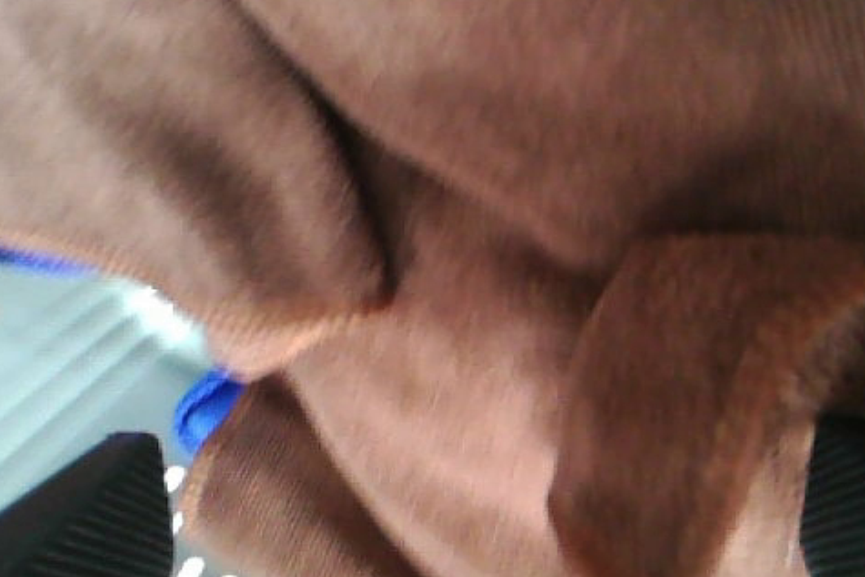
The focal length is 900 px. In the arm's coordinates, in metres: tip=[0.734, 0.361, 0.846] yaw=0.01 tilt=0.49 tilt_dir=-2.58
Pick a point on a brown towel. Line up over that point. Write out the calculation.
Brown towel: pixel (501, 222)
Going straight down, the gripper lands at: (554, 357)
Gap right in the picture ≈ -0.012 m
Gap up in the picture ≈ 0.019 m
Picture right, in the arm's axes = (cos(yaw), sin(yaw)) = (cos(0.01), sin(0.01)) = (1.000, 0.010)
Picture up, in the arm's axes = (-sin(yaw), cos(yaw)) = (-0.010, 1.000)
Move = gap right × picture right + gap up × picture up = -0.012 × (1.000, 0.010) + 0.019 × (-0.010, 1.000) = (-0.012, 0.019) m
Target = tip + move = (0.734, 0.361) + (-0.012, 0.019) = (0.722, 0.380) m
Distance to move = √((-0.012)² + 0.019²) = 0.022 m
Lined up already (within 0.02 m)? 0.022 ≥ 0.02, so no
